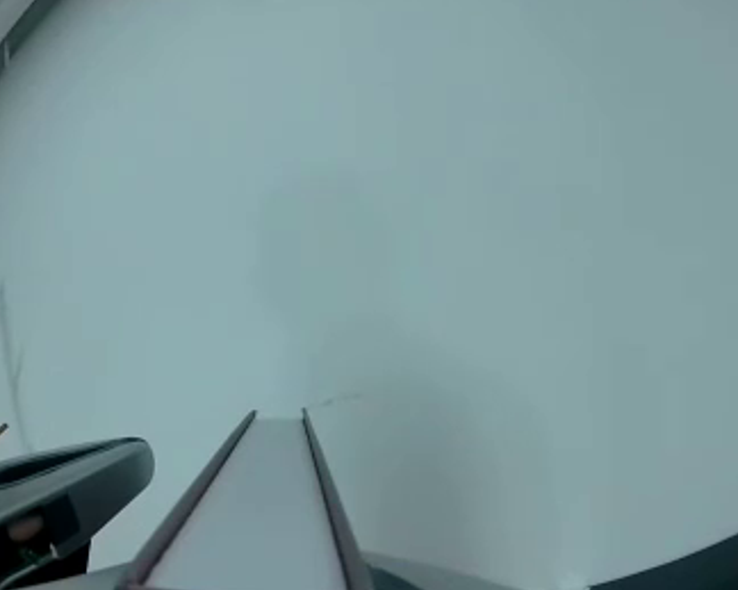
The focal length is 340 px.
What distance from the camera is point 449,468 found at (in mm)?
470

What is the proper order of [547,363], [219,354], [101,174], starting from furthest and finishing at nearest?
[101,174], [219,354], [547,363]

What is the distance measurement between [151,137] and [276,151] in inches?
12.04

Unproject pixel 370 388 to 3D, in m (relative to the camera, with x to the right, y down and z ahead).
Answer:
(0.005, 0.135, 0.501)

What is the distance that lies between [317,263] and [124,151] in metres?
0.529

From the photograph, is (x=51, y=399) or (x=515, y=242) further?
(x=51, y=399)

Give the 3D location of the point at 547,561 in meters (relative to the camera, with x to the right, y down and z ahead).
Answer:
(0.301, 0.376, 0.427)

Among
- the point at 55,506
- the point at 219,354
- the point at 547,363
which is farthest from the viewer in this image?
the point at 219,354

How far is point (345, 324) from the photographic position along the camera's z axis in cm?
51.6

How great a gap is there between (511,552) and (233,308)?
0.590 metres

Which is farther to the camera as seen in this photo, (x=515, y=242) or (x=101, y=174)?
(x=101, y=174)

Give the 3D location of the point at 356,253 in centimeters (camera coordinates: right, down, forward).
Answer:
(-1.8, -6.1, 52.5)

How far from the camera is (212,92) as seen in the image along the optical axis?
602mm

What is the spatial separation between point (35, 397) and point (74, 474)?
2.935ft

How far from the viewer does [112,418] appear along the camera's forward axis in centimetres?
55.4

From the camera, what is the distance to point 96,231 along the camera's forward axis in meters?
0.612

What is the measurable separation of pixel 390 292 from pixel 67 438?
817 mm

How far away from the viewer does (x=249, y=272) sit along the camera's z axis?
0.549 m

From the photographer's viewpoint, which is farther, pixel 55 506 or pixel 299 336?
pixel 299 336

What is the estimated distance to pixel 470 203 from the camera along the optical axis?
50.7cm

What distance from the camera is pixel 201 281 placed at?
1.841 ft

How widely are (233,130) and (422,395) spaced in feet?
1.804

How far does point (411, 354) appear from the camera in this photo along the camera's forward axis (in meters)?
0.498
